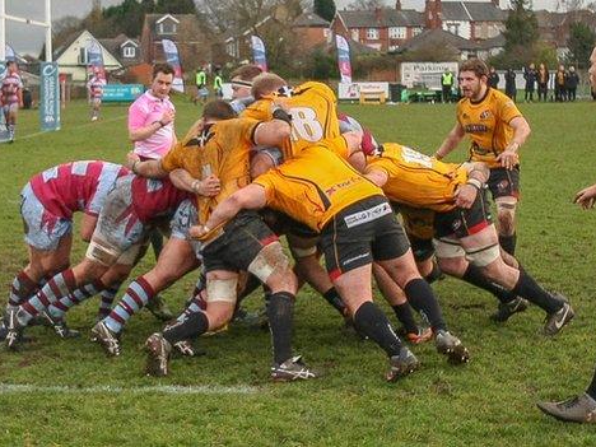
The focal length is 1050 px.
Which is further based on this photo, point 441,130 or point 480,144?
point 441,130

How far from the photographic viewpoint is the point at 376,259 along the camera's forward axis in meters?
6.75

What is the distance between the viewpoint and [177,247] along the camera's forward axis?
7220 millimetres

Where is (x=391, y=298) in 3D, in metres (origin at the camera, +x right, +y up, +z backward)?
(0.66, -0.53, -7.39)

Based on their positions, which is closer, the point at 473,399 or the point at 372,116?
the point at 473,399

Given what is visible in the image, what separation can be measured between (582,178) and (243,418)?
40.2 feet

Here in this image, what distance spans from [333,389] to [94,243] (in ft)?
7.03

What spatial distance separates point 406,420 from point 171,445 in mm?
1245

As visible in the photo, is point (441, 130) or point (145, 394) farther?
point (441, 130)

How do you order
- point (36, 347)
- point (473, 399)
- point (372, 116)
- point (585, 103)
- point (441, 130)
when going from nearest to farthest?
point (473, 399) < point (36, 347) < point (441, 130) < point (372, 116) < point (585, 103)

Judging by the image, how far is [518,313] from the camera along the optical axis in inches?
320

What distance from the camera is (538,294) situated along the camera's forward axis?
24.4 feet

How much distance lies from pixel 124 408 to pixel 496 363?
239 cm

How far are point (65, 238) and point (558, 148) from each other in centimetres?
1630

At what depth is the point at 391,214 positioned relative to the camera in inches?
260

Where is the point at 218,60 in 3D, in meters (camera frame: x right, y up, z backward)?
(-5.83, 11.95, -77.46)

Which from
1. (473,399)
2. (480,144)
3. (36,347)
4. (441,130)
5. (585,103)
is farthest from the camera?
(585,103)

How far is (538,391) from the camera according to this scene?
6.09 meters

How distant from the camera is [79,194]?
24.7ft

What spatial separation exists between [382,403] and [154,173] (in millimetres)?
2353

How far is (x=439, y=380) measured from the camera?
6321 millimetres

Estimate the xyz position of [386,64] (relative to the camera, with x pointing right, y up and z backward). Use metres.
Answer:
(6.41, 11.54, -76.22)

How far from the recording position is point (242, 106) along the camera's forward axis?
779cm
